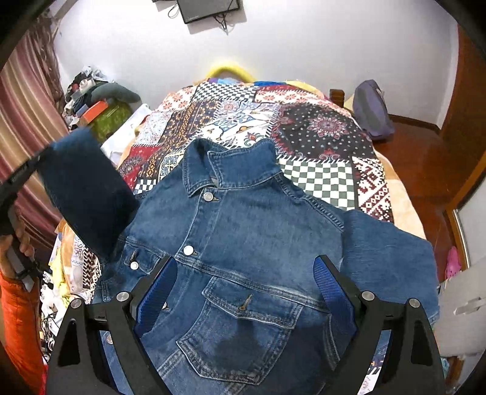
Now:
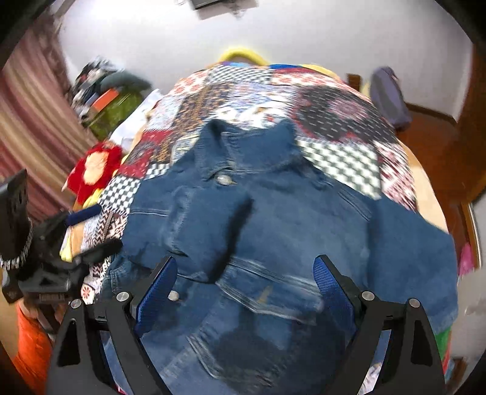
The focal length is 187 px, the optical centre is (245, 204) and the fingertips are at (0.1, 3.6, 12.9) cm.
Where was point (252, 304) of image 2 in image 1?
[235, 311]
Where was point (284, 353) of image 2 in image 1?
[266, 356]
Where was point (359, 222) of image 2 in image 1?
[334, 235]
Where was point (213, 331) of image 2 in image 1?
[200, 336]
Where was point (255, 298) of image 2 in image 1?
[237, 306]
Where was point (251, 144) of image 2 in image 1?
[234, 163]
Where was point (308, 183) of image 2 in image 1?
[287, 199]
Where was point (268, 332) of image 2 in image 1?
[251, 336]
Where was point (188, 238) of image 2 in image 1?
[175, 249]
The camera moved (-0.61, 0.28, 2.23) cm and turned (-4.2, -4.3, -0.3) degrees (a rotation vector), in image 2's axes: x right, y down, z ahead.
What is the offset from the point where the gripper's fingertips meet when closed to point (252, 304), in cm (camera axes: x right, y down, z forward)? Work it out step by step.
Match in image 1: (235, 311)
Lens distortion: too large to triangulate
Depth by eye ≈ 20.2 cm
Right of the camera ≈ 0.9 cm
Down from the camera ≈ 12.0 cm
From the fingertips = (right, down, depth) − fingertips = (0.9, 12.0, 20.2) − (0.1, 3.6, 12.9) = (0.8, 8.4, 7.3) cm
Between the fingers? no
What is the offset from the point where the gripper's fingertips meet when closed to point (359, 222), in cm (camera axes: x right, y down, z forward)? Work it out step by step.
Match in image 1: (334, 235)
Lens distortion: too large to triangulate
Depth by eye ≈ 22.6 cm
Right of the camera ≈ 16.0 cm
Down from the camera ≈ 2.5 cm
From the fingertips = (right, down, depth) − fingertips = (16.0, 2.5, 22.6) − (0.1, 3.6, 12.9) = (15.9, -1.1, 9.7) cm
Between the fingers? no
